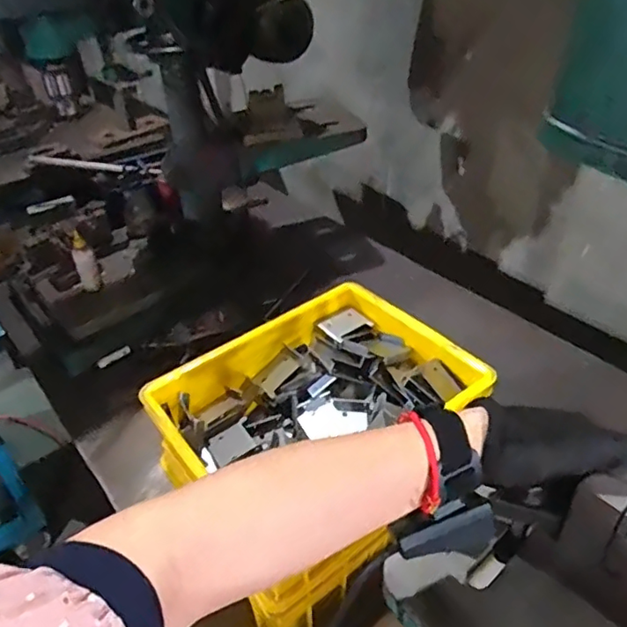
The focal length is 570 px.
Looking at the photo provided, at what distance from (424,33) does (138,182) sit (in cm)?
77.2

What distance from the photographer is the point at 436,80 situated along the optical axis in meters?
1.423

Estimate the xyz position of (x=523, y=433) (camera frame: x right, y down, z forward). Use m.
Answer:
(0.134, 0.077, 0.364)

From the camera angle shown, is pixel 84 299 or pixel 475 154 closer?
pixel 84 299

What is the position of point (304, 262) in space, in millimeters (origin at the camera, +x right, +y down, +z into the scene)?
(-20, -109, 1220)

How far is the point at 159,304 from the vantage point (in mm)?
1137

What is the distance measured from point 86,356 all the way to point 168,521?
2.822 ft

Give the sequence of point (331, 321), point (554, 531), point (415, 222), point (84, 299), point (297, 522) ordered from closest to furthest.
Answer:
point (297, 522) → point (554, 531) → point (331, 321) → point (84, 299) → point (415, 222)

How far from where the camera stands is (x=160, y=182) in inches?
52.06

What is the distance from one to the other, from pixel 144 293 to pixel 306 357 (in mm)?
508

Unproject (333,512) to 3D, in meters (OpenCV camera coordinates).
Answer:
(0.011, 0.111, 0.319)

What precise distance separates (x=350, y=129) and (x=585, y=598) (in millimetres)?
975

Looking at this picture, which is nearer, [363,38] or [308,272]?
[308,272]

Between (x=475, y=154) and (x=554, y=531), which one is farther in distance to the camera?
(x=475, y=154)

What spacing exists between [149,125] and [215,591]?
192.5 cm

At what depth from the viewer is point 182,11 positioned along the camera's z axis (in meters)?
1.010

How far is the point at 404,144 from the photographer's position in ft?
5.196

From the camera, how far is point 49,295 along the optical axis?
1192mm

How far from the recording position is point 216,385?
2.358ft

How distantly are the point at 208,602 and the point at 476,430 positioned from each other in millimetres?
191

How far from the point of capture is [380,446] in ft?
1.118

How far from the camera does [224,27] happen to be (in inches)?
44.01

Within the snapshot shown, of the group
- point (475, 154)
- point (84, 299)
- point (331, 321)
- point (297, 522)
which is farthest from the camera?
point (475, 154)
